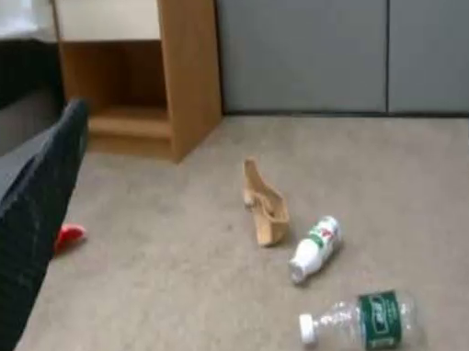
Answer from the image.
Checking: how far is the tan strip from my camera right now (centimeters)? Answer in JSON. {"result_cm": 90.0}
